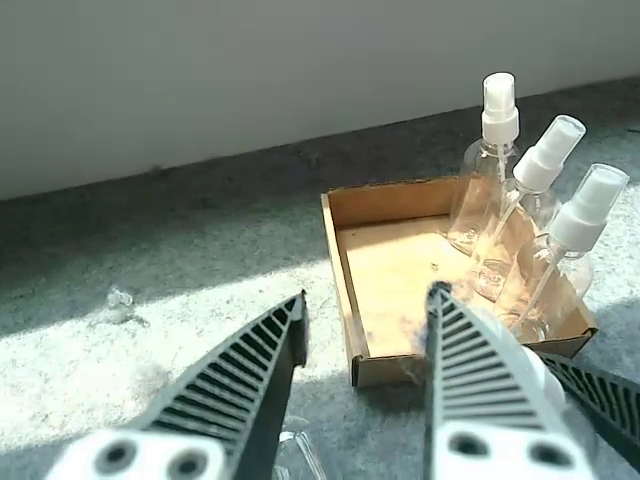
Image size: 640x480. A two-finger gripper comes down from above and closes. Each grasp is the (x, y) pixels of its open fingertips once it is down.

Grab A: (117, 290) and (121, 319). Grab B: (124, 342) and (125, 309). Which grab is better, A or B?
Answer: A

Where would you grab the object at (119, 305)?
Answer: [[106, 330], [135, 279]]

